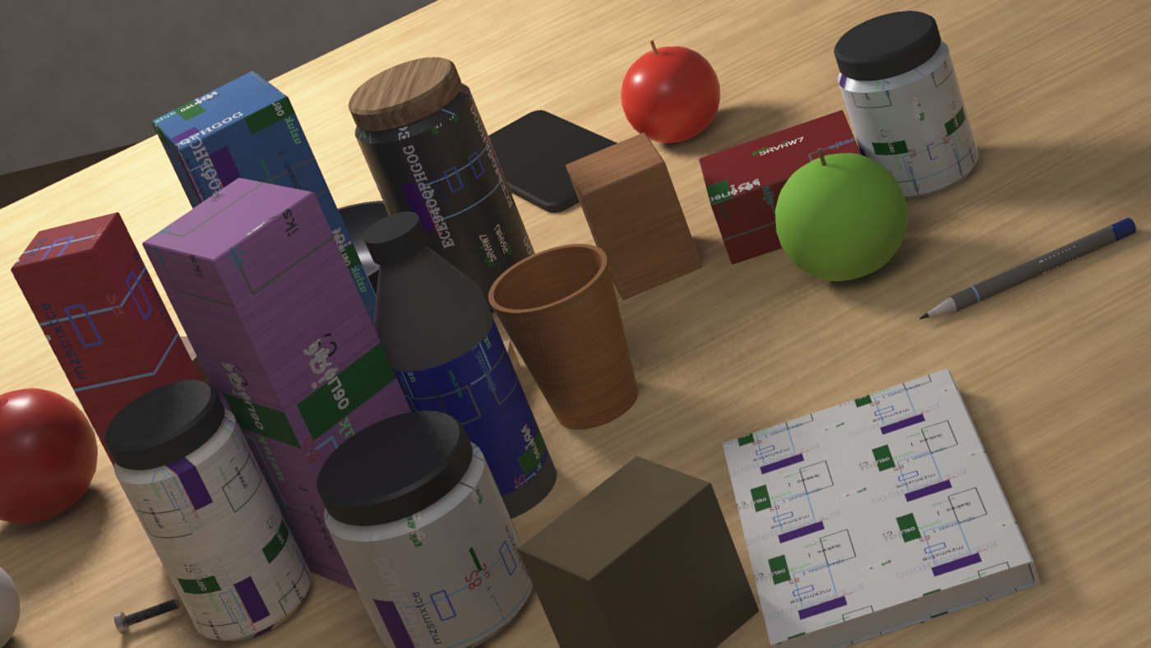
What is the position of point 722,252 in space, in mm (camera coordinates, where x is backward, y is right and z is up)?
(-1377, 89, 43)

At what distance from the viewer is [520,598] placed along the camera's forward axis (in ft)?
3.66

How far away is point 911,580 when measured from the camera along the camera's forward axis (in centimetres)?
101.7

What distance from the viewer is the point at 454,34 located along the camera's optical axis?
6.113 ft

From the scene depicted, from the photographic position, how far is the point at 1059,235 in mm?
1259

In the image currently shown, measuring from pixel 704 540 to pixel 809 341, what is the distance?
0.823ft

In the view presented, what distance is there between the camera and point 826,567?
41.21 inches

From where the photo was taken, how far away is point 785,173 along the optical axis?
134.0cm

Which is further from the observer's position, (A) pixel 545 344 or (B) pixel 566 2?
(B) pixel 566 2

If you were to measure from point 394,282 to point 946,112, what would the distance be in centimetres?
36.7

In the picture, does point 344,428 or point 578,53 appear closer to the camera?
point 344,428

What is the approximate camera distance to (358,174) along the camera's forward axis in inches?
66.04

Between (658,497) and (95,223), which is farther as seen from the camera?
(95,223)

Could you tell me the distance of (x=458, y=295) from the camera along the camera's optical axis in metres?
1.16

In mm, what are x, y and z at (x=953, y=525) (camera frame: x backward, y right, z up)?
(-1041, 172, -92)

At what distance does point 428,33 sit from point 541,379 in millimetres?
707

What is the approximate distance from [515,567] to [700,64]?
502 mm
